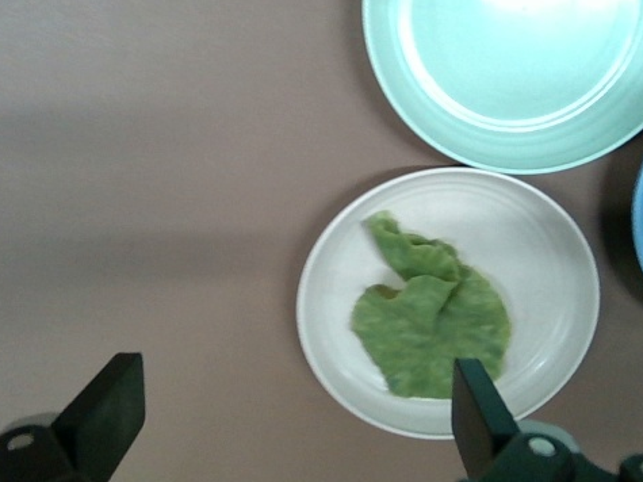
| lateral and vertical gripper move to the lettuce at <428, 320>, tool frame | right: 7 centimeters / down: 5 centimeters |
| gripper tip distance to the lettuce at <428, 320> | 20 centimeters |
